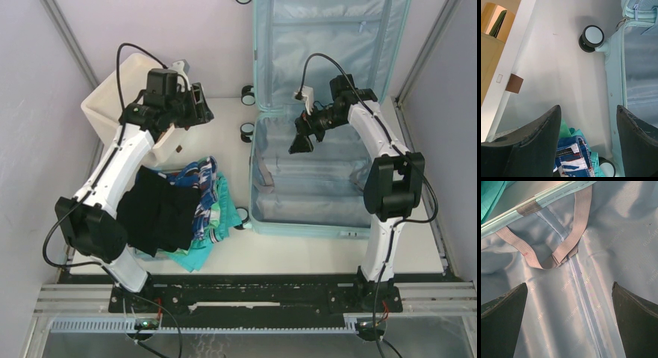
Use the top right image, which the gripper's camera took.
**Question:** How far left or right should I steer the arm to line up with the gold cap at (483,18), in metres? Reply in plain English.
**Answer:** The off-center distance of the gold cap at (483,18) from the gripper centerline is 0.124 m to the left.

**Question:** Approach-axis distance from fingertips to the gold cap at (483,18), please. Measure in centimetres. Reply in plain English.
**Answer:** Along the gripper's pointing direction, the gold cap at (483,18) lies ahead of the fingertips by 10.1 cm.

